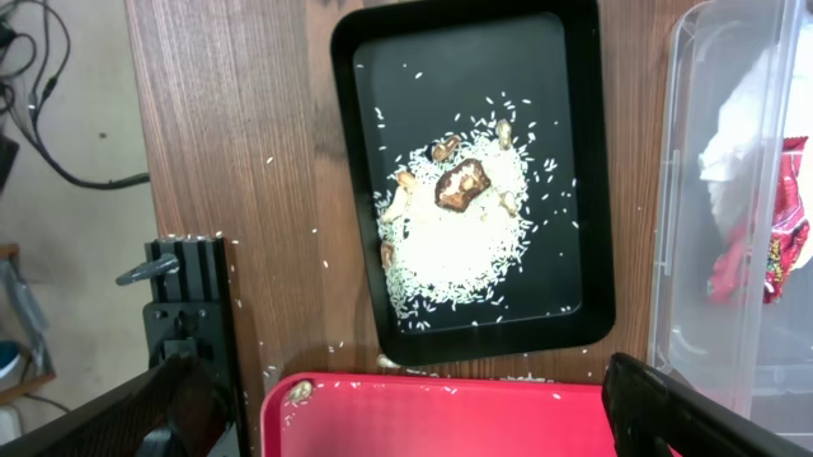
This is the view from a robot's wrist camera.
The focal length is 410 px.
Measure the sideways offset of the red tray @ [394, 417] from the jaws. Measure in millimetres. Answer in JSON. Use signs: + is right. -> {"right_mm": -11}
How far ahead of the fingertips is the red tray @ [394, 417], measured along the gripper's pointing direction? Measure in millimetres. Answer in JSON. -> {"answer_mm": 193}
how far up or down should you move the gripper, in its own frame, to line up on the red tray @ [394, 417]? Measure in millimetres. Answer in JSON. Positive means up. -> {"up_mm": -250}
